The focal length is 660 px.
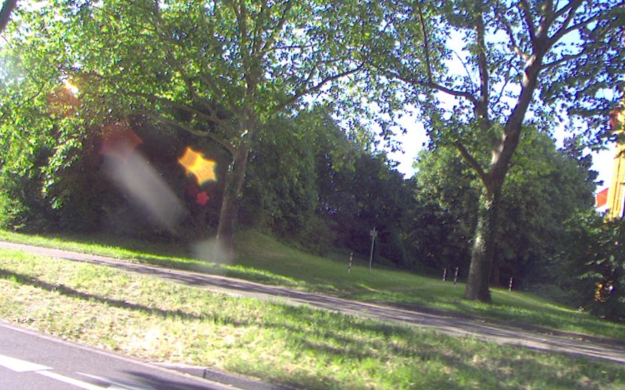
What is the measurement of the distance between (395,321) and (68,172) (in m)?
19.4

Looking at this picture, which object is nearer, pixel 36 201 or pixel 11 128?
pixel 11 128

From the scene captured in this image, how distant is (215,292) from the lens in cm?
1463

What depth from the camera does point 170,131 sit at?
29.7 m

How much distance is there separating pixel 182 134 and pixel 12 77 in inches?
353

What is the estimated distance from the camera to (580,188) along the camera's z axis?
50.0 m

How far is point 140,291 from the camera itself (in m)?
13.8

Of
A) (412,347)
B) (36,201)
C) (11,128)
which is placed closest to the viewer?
(412,347)

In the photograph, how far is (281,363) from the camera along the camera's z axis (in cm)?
842

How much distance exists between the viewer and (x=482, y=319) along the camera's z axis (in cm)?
1550

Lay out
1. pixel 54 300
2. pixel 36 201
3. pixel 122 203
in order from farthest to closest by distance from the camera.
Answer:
pixel 122 203
pixel 36 201
pixel 54 300

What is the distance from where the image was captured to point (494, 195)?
1888 cm

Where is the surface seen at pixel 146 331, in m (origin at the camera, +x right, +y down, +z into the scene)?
(-2.64, 2.08, 10.21)

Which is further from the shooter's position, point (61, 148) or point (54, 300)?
point (61, 148)

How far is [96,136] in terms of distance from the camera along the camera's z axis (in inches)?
1243

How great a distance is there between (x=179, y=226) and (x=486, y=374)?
22.3m

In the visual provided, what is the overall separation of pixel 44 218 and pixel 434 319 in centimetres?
1927

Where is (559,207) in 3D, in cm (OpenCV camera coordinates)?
(1807, 96, 4912)

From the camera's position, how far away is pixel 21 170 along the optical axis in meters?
29.1

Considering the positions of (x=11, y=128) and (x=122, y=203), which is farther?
(x=122, y=203)

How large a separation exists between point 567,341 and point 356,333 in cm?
567

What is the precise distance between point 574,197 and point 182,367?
4681 cm

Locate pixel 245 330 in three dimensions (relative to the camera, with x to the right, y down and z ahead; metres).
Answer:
(-1.10, 2.13, 10.58)
